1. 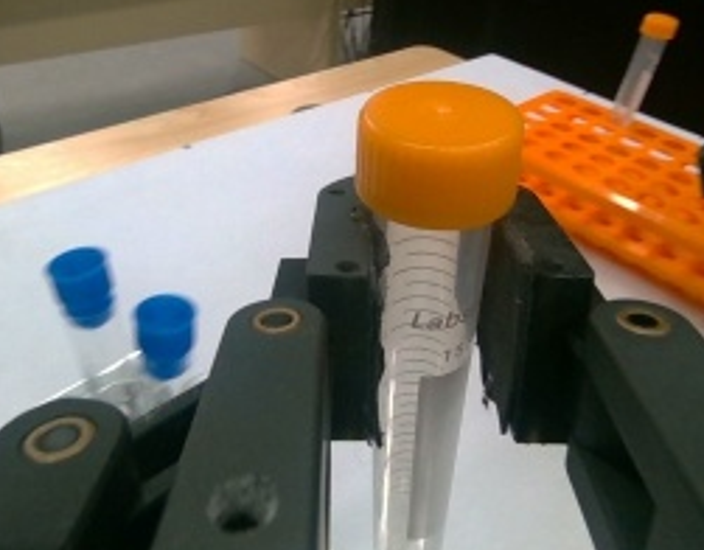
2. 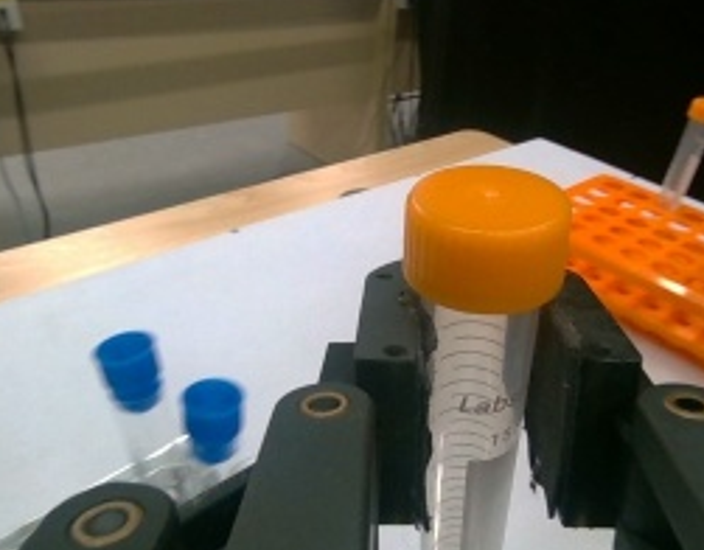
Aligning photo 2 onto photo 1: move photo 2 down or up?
up
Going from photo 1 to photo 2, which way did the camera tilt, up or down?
up
